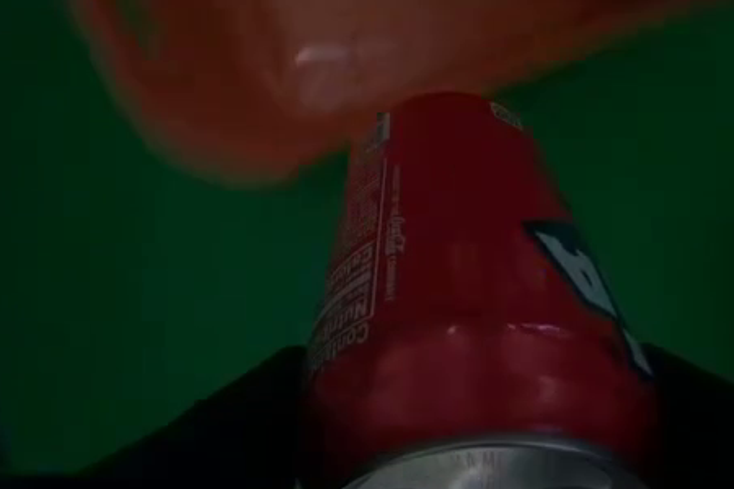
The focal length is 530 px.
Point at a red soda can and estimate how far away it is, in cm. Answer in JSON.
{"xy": [480, 431], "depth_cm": 7.2}
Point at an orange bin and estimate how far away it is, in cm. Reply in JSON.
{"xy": [252, 66], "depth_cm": 28.3}
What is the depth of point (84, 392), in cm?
34.0
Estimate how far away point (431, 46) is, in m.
0.286
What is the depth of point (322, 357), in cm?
8.6
